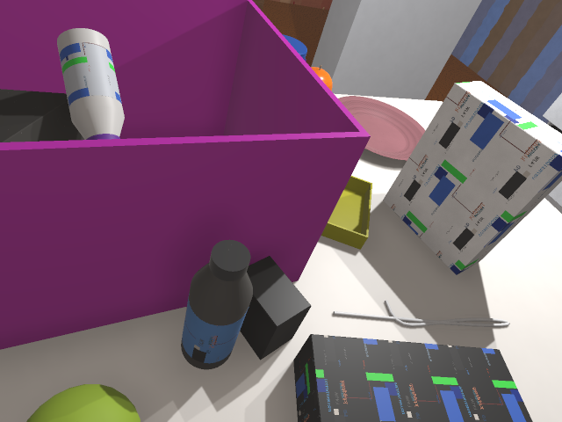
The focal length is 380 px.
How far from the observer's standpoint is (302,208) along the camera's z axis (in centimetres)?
36.4

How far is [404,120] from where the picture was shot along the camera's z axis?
0.83 metres

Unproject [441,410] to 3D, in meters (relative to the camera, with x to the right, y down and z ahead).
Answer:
(0.144, 0.178, 0.340)

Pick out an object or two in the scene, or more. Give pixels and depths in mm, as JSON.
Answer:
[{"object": "plate", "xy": [385, 127], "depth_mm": 814}, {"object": "bottle", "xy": [90, 83], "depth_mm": 335}]

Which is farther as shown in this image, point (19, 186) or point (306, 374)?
point (306, 374)

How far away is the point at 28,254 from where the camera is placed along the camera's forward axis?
27.1 cm

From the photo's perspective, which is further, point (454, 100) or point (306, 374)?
point (454, 100)

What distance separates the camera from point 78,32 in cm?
34.3

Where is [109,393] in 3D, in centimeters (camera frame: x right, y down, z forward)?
(-12.6, 13.4, 27.9)

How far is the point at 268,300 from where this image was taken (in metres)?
0.36

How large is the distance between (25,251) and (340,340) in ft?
0.89

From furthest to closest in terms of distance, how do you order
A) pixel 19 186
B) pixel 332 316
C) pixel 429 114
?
pixel 429 114, pixel 332 316, pixel 19 186

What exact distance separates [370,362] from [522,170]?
0.29 m

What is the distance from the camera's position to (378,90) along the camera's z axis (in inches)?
87.92

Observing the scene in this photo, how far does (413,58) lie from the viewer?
214.1 cm

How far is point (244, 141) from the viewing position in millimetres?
273

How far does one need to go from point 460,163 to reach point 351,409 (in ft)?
1.15

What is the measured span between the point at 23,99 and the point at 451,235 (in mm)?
544
